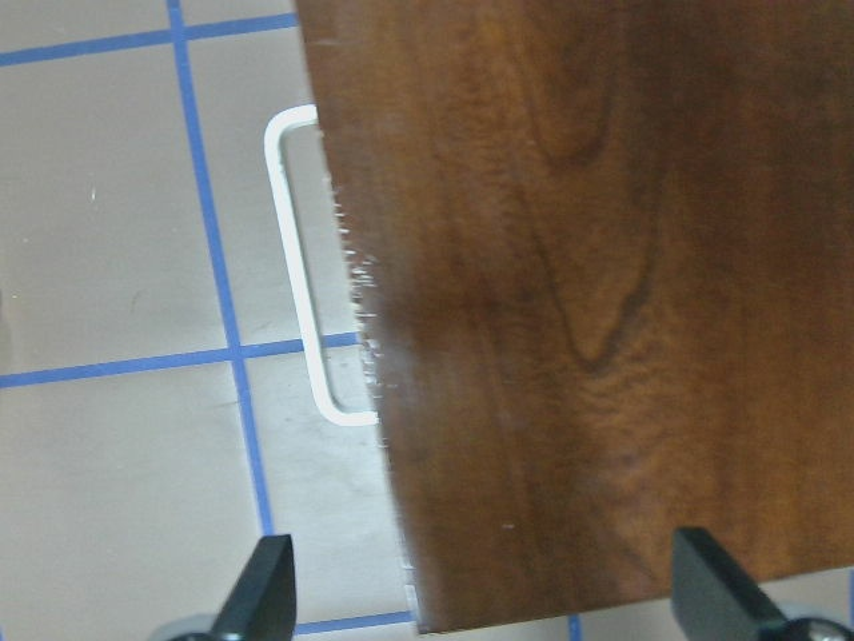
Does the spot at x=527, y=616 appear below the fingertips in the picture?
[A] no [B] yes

B

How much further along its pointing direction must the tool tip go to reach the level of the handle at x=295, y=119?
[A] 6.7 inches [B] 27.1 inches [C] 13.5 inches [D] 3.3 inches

A

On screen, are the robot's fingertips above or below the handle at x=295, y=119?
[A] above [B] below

B

